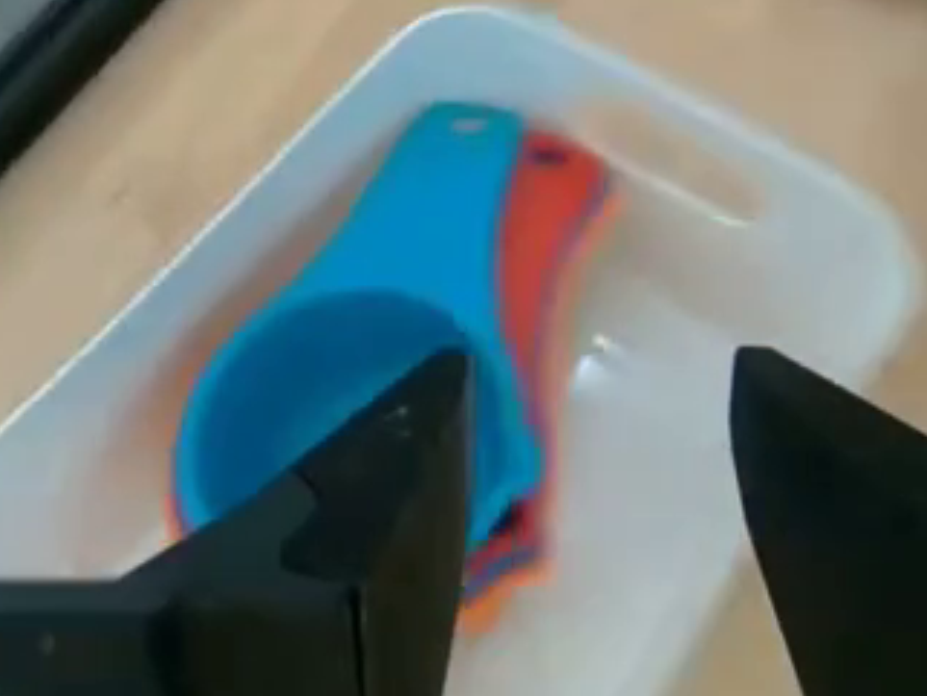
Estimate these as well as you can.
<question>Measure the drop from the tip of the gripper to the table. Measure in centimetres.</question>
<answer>I'd estimate 15.0 centimetres.</answer>
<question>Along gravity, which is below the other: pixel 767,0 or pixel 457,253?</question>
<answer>Pixel 767,0 is lower.</answer>
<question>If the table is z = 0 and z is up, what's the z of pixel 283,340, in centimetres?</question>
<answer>Its height is 6.6 centimetres.</answer>
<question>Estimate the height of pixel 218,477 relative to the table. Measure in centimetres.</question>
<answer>It's 6.6 centimetres up.</answer>
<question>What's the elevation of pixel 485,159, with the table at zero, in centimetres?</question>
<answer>It's 6.6 centimetres up.</answer>
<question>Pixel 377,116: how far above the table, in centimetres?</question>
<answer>It's 6.5 centimetres up.</answer>
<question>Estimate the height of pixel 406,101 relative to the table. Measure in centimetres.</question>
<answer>Its height is 6.4 centimetres.</answer>
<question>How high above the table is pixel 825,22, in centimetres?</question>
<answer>It's 0.0 centimetres up.</answer>
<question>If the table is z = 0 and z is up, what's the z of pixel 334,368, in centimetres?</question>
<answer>It's 5.8 centimetres up.</answer>
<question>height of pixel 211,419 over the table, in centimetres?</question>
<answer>Its height is 6.8 centimetres.</answer>
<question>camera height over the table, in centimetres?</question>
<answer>The camera is at 25.5 centimetres.</answer>
